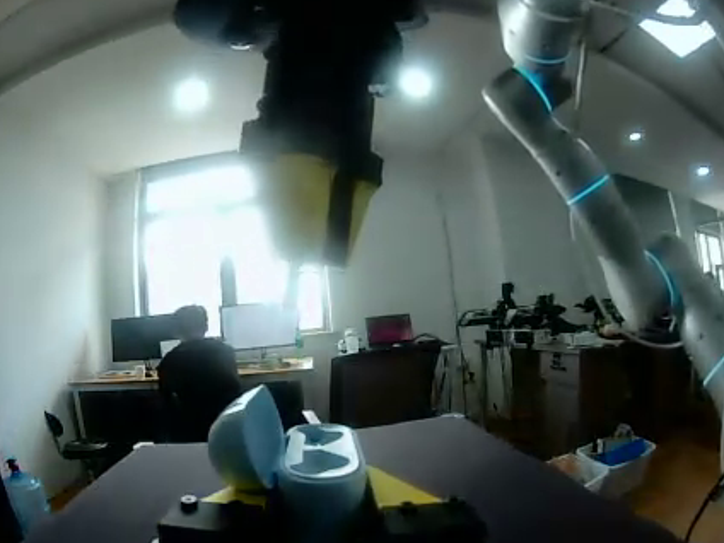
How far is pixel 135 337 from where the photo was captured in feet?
7.24

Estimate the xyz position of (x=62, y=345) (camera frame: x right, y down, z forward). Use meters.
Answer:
(-2.023, 0.415, 1.778)

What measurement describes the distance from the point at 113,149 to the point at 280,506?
3065 millimetres

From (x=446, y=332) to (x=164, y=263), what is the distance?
238.3 cm

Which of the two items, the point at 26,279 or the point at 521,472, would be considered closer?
the point at 521,472

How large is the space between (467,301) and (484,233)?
0.60 metres

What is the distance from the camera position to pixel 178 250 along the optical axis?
267.6cm

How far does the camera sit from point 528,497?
1.041ft

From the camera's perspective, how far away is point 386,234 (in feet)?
9.61

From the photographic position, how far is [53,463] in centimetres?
137.3

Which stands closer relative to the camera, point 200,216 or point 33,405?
point 33,405

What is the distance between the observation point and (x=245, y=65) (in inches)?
71.96

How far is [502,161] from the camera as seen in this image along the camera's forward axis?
2.82m

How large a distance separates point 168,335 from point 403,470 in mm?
2310

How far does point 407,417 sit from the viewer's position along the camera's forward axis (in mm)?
1282

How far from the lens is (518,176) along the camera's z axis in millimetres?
2787

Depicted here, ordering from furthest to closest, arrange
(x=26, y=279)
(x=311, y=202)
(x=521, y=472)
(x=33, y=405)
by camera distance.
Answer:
(x=26, y=279) → (x=33, y=405) → (x=521, y=472) → (x=311, y=202)

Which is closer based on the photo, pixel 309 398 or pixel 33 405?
pixel 33 405

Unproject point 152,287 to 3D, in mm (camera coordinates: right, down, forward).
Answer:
(-1703, 80, 2595)

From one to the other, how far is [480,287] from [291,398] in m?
1.83

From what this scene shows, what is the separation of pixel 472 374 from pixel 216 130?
2709 millimetres

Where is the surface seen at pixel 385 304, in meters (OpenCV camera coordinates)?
(0.182, 0.259, 2.820)

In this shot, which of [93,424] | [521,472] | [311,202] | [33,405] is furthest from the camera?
[93,424]
